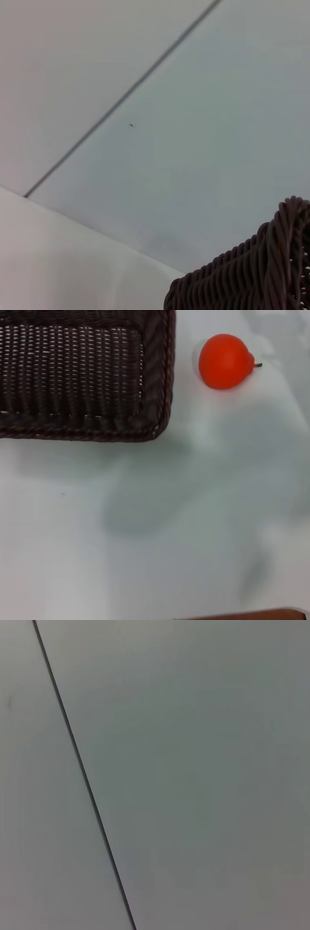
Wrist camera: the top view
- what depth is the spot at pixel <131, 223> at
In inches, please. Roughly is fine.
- 19 in
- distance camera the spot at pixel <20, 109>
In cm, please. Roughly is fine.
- 35 cm
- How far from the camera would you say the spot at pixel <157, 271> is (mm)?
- 505 mm
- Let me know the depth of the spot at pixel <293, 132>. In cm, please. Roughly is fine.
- 44 cm
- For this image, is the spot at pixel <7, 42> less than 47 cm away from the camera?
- yes
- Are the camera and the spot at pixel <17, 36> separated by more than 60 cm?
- no
